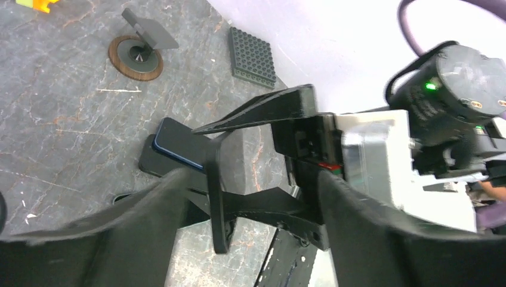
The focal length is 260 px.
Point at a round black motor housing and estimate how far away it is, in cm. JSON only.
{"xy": [452, 98], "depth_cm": 16.0}
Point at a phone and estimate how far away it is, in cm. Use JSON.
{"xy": [176, 143], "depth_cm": 44.1}
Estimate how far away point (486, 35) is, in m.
0.526
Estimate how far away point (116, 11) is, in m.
0.483
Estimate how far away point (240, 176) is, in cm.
24.3
